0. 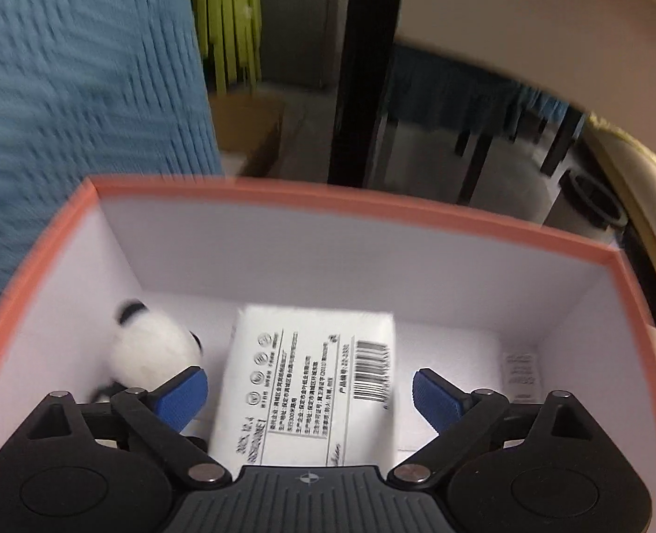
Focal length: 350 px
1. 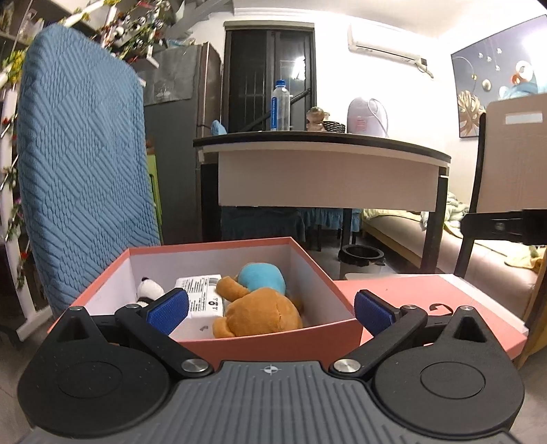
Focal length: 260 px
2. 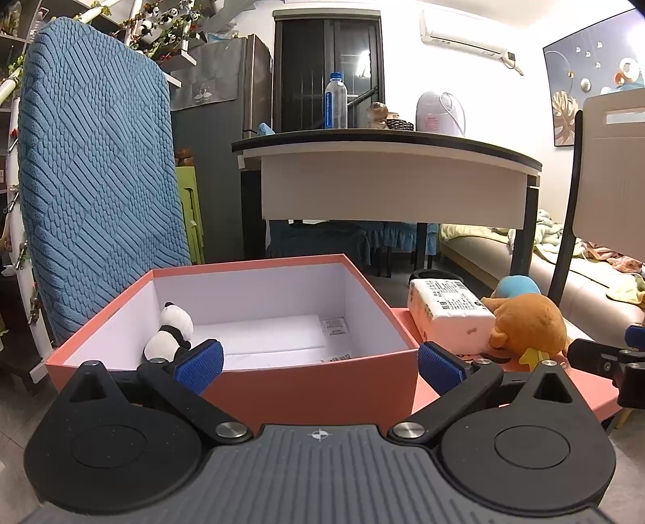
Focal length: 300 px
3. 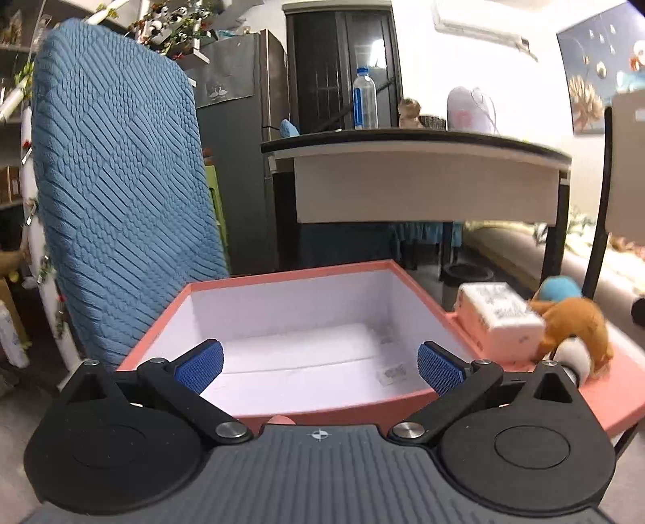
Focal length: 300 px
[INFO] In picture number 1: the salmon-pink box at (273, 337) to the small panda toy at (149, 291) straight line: 0.282 meters
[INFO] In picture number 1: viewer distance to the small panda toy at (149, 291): 0.399 meters
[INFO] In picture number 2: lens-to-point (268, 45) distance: 2.076 meters
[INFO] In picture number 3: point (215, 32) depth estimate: 1.622 meters
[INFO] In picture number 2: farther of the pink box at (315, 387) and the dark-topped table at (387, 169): the dark-topped table
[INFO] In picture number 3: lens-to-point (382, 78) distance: 2.167 meters
